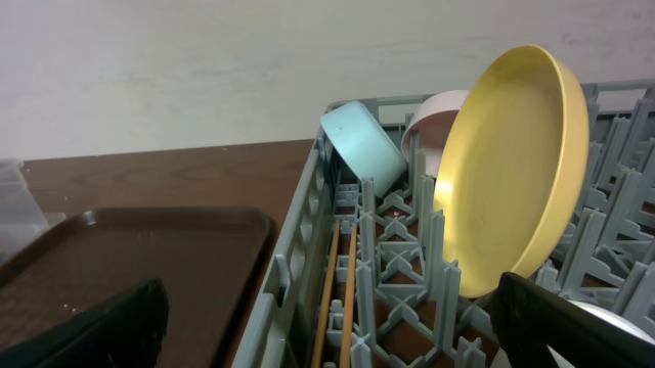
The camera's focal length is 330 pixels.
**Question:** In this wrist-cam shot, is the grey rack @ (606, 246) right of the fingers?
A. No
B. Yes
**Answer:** B

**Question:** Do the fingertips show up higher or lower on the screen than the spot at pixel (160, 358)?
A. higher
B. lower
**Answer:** A

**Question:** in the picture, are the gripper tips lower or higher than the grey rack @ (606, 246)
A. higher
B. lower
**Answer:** B

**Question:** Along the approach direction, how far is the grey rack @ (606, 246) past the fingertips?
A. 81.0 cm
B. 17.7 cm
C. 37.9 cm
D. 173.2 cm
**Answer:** B

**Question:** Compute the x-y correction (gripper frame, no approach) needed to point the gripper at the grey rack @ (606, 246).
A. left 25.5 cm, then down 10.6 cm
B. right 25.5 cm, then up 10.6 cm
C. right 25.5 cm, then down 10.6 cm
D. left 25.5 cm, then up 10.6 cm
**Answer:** C

